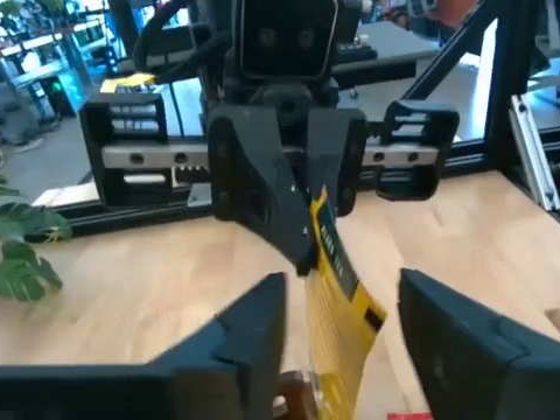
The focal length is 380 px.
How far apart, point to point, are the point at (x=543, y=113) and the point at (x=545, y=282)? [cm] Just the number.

277.8

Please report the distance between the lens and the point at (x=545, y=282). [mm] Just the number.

333

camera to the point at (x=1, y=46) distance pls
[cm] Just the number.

375.2

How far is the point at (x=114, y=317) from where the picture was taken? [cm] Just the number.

39.7

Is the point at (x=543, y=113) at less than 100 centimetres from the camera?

nope

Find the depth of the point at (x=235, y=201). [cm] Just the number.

17.6

